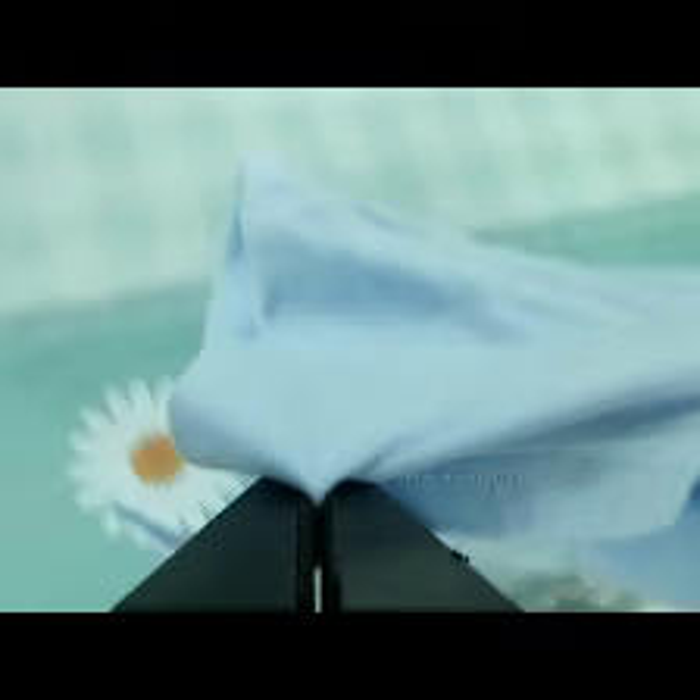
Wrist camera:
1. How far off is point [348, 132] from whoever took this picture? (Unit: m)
0.643 metres
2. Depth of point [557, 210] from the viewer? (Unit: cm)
67.7 centimetres
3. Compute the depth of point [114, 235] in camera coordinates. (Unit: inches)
22.2 inches
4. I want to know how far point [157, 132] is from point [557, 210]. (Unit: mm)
355 millimetres
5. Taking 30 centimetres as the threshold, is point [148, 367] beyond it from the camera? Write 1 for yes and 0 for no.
1
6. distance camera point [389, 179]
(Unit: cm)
64.0 centimetres
